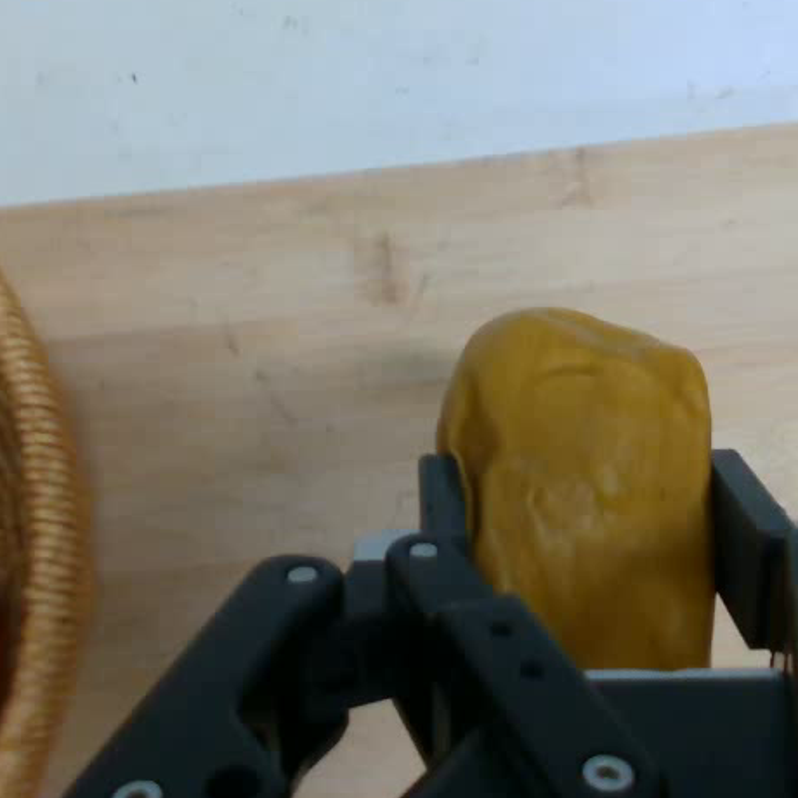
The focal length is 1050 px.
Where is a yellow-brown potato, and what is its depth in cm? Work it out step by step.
Pixel: (594, 476)
Edges: (464, 491), (711, 486)
Size in pixels = sqrt((711 - 464)^2 + (491 - 486)^2) = 247 px
Actual size: about 4.2 cm
Distance = focal length * actual size / size in pixels = 1050 * 4.2 / 247 = 17.9 cm
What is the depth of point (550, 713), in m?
0.100
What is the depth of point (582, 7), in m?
0.351
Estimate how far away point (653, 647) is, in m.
0.166
